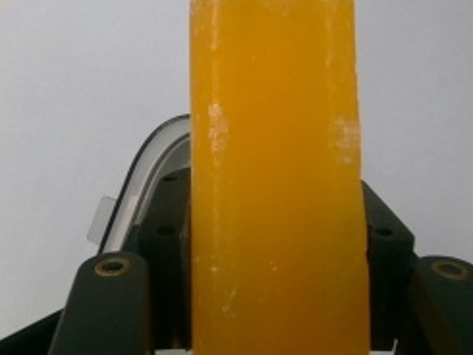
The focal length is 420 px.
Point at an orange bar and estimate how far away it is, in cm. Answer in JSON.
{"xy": [278, 218], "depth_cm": 7.7}
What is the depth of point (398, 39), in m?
0.247
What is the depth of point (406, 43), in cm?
24.6
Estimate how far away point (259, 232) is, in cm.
7.7
